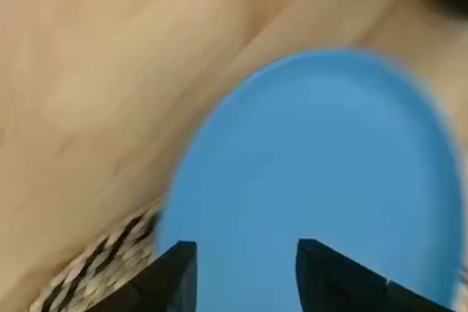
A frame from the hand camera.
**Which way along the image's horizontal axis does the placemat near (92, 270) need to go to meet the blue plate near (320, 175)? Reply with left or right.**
right

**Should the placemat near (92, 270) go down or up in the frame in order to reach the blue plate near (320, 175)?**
up

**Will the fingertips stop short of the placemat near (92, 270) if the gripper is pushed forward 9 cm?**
no

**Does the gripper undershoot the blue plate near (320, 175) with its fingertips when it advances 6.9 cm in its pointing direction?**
yes

